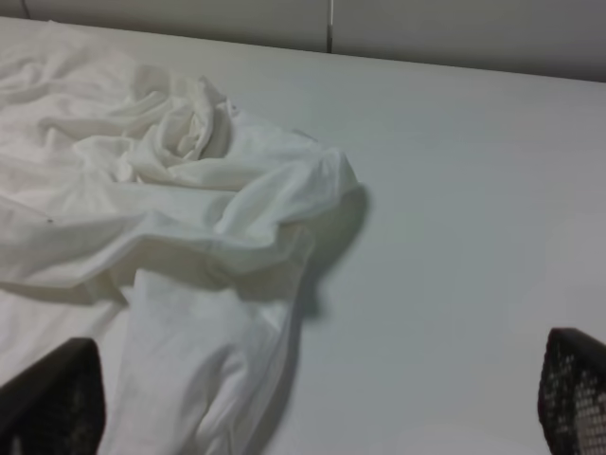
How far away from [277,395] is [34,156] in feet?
1.02

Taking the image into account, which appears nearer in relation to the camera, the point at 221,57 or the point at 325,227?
the point at 325,227

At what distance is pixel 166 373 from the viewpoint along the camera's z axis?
360mm

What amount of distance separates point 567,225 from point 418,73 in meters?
0.26

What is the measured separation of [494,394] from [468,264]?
0.12m

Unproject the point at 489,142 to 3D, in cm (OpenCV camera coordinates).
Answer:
(18.8, -8.7, 59.2)

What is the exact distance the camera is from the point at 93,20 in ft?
2.47

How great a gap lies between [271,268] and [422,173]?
205 millimetres

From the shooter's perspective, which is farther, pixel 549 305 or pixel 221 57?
pixel 221 57

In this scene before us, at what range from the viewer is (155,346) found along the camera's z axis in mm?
375

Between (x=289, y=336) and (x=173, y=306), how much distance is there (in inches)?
3.48

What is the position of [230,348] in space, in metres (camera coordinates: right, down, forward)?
(-0.048, 0.077, 0.372)

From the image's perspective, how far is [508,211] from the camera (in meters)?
0.53

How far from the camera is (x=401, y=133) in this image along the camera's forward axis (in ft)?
1.97

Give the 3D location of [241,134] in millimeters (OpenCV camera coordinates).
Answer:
(-65, -97, 593)

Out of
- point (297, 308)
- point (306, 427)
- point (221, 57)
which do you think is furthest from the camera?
point (221, 57)

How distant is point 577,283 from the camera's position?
470mm

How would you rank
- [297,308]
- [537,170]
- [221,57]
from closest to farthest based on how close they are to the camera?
1. [297,308]
2. [537,170]
3. [221,57]

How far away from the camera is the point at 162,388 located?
0.35m

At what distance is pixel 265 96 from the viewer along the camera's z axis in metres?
0.64

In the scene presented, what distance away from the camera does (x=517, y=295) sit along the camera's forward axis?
18.19 inches

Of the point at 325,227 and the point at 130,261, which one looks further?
the point at 325,227

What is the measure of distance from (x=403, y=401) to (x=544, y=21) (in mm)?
489
